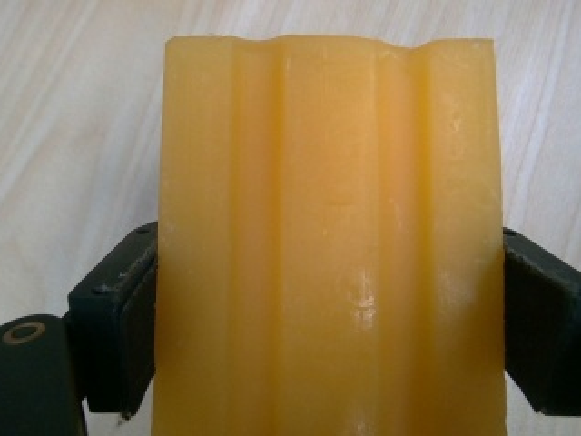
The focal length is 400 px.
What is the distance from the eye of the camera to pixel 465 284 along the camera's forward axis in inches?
2.98

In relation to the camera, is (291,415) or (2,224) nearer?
(291,415)

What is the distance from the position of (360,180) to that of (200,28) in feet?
0.385

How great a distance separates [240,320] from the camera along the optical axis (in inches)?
2.92

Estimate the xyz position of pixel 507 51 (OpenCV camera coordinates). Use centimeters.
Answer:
(8.4, -6.5, 15.3)

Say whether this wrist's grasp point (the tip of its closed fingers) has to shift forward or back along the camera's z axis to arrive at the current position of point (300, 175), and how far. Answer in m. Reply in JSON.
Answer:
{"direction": "back", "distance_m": 0.038}

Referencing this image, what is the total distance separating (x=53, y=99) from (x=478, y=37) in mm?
169

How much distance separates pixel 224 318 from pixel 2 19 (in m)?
0.168

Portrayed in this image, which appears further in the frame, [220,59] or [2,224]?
[2,224]

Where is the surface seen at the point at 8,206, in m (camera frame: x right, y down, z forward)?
(-0.108, -0.004, 0.148)

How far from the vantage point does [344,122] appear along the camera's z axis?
0.076 meters

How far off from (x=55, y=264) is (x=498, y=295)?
0.145 meters

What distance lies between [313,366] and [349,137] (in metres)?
0.043

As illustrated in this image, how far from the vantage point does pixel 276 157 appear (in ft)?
0.250

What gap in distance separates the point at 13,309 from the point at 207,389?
0.111m

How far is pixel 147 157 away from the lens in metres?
0.149

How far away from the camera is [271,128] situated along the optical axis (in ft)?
0.252

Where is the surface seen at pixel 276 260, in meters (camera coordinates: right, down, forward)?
(-0.003, 0.008, 0.075)

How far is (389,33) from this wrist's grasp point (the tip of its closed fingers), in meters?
0.095

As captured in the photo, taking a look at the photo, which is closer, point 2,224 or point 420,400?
point 420,400

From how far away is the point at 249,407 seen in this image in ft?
0.239

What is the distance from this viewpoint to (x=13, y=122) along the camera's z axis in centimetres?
15.2

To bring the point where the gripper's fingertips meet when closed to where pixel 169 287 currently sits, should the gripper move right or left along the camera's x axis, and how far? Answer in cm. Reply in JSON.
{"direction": "left", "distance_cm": 3.1}

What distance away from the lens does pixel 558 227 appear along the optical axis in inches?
5.68

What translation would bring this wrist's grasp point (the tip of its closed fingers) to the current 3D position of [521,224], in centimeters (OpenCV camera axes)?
(7.7, -0.5, 3.1)
